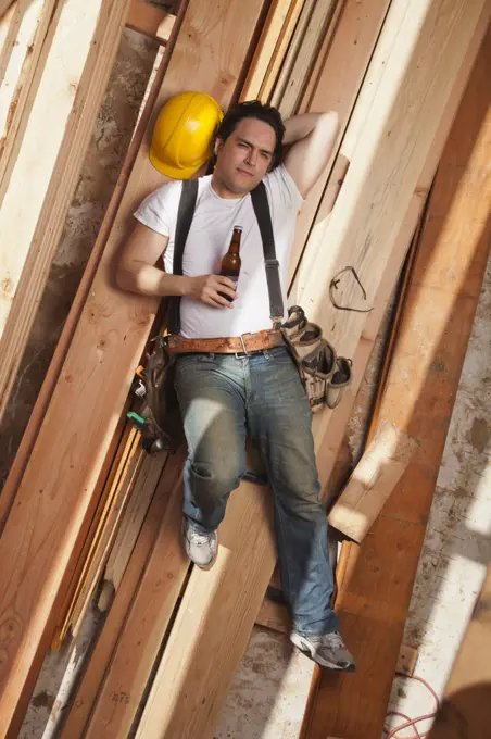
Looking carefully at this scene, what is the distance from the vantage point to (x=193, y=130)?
303 centimetres

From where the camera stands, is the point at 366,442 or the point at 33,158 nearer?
the point at 33,158

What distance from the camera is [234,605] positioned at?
10.7 feet

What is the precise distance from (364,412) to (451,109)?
1.55m

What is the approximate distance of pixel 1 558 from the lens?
10.5 ft

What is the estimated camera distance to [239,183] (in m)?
2.95

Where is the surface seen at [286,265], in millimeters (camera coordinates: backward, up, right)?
(-3109, 460, 181)

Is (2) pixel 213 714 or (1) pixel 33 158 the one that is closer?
(1) pixel 33 158

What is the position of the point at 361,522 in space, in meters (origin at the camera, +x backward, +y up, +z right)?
(-3.34, -0.73, 0.55)

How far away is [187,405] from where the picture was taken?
294 cm

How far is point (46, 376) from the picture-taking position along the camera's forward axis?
10.6 feet

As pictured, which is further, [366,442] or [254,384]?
[366,442]

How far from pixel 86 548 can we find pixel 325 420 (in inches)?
50.6

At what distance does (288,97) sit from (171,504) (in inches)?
77.7

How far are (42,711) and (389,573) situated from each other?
1.92 m

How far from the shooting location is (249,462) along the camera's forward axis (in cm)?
326

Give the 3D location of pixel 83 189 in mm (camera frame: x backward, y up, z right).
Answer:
(-3428, 878, -793)

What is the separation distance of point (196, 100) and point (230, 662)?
2.54 metres

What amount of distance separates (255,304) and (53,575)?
154 cm

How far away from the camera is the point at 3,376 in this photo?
2953 mm

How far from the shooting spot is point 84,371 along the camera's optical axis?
3189 mm
